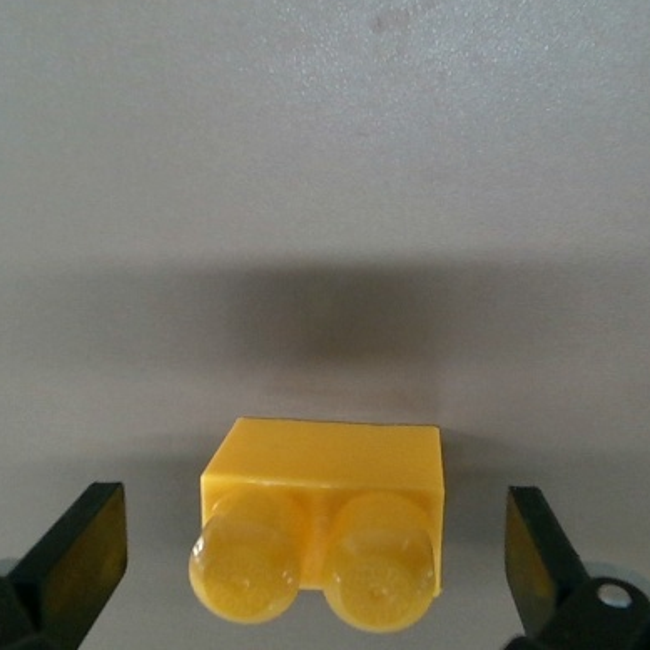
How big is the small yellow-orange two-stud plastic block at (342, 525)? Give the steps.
Physical size ~ 5.8 cm
Edge pixels: (203, 519), (441, 530)
Size in the image = sqrt((441 - 203)**2 + (530 - 519)**2) = 238 px
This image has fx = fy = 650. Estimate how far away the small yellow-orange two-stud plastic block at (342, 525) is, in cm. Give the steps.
Depth = focal length * physical size / size in the image = 650 * 5.8 / 238 = 15.8 cm
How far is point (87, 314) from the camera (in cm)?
19.4
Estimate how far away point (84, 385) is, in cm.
19.8
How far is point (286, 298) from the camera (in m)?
0.19
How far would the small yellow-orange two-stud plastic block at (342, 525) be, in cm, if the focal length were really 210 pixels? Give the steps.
Depth = focal length * physical size / size in the image = 210 * 5.8 / 238 = 5.1 cm
